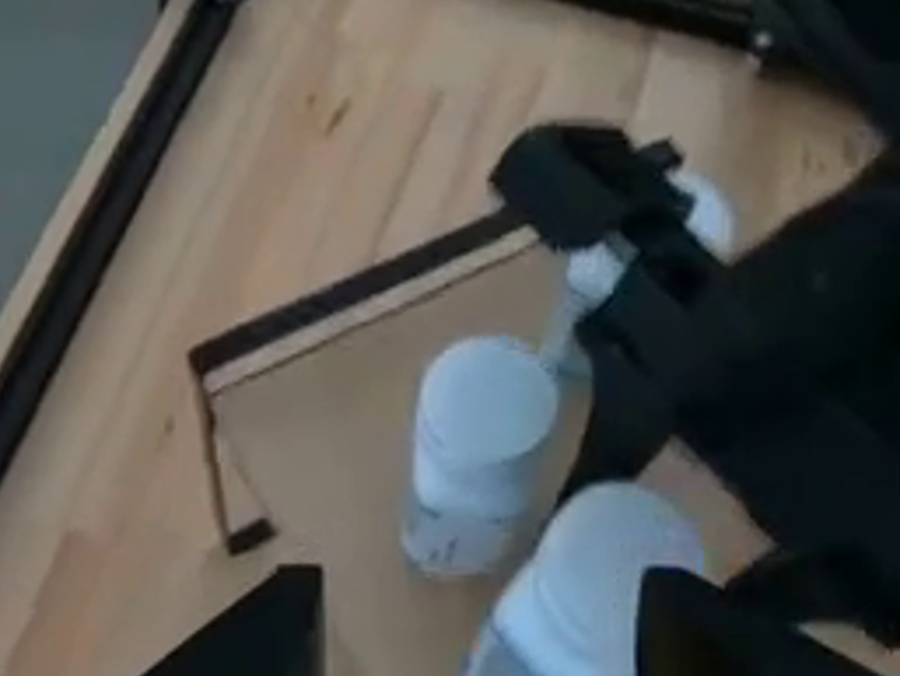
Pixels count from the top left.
Grasp planning: width of the white bottle at pixel column 485, row 415?
about 3.4 cm
So how far away from us is the white bottle at pixel column 485, row 415 in this picture?
about 31.4 cm
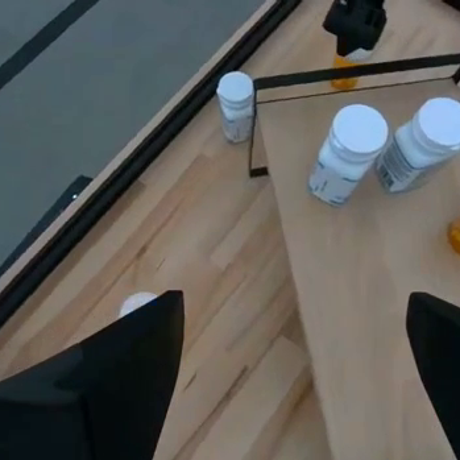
So how far away from us is the white bottle at pixel column 355, row 144 in this picture?
about 29.3 cm
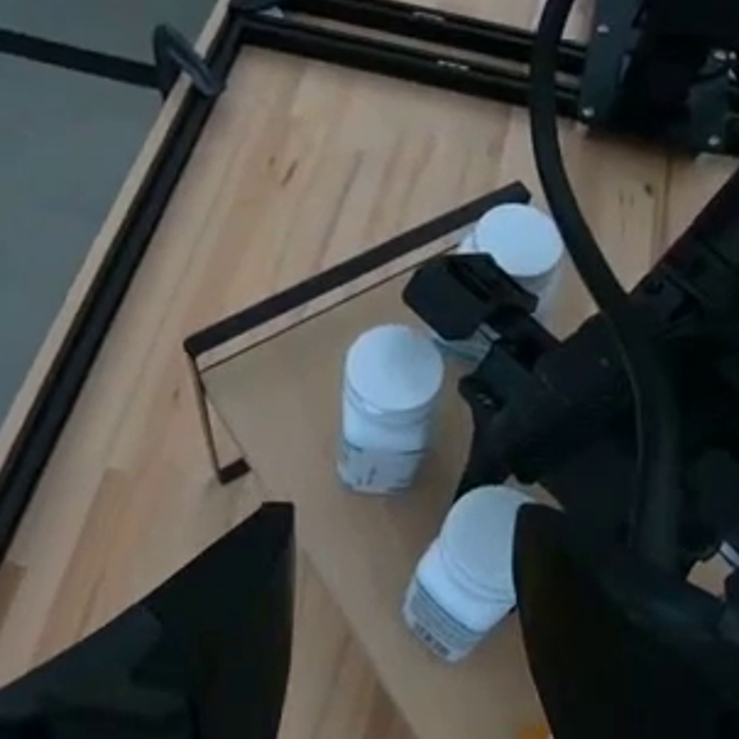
So how far away from us is the white cap at pixel column 517, row 238 in this picture?
about 34.5 cm
